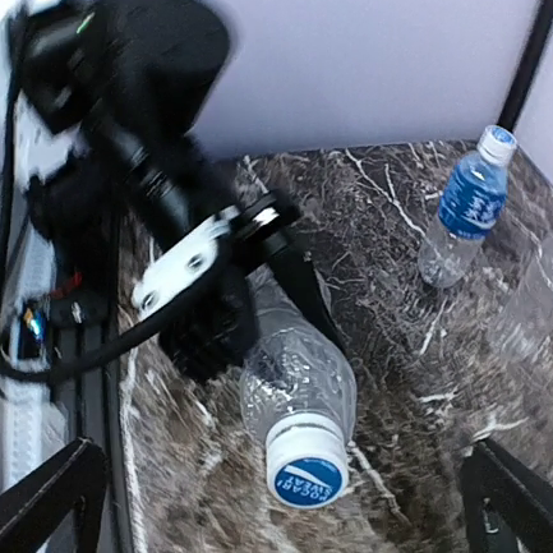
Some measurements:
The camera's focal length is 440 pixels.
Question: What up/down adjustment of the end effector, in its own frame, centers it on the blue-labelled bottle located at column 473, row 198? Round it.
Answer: You'd move 4cm down.

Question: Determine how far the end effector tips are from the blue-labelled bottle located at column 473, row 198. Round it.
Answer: That's about 37cm.

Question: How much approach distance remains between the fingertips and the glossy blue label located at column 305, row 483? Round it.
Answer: Estimated 3cm.

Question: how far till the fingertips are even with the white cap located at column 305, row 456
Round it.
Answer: Approx. 3cm.

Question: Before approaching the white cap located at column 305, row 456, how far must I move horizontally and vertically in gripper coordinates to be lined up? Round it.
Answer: You'd move 1cm right and 4cm down.

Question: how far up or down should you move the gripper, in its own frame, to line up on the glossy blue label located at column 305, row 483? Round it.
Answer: Shift 5cm down.

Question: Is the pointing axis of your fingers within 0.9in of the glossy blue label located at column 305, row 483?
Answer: No

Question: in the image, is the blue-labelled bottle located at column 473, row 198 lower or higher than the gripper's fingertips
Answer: The blue-labelled bottle located at column 473, row 198 is higher in the image.

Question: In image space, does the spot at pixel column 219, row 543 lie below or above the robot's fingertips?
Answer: The spot at pixel column 219, row 543 appears below the robot's fingertips in the picture.

